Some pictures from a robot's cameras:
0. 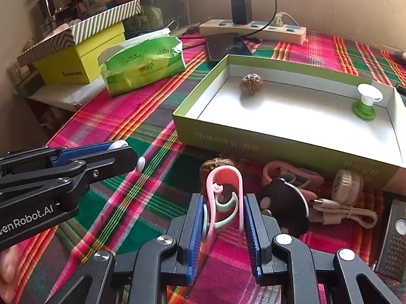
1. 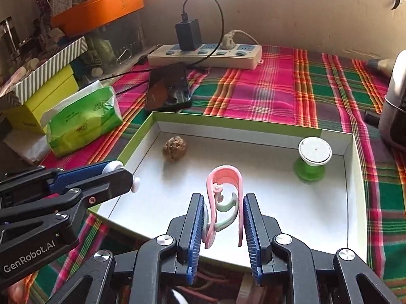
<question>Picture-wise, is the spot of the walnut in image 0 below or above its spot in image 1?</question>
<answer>Above</answer>
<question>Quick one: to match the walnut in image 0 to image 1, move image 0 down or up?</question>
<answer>Down</answer>
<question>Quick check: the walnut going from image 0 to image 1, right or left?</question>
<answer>Left</answer>
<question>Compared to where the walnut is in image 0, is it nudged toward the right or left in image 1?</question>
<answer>Left</answer>
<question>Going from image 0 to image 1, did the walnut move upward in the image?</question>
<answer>No</answer>
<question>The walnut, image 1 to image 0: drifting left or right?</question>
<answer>Right</answer>
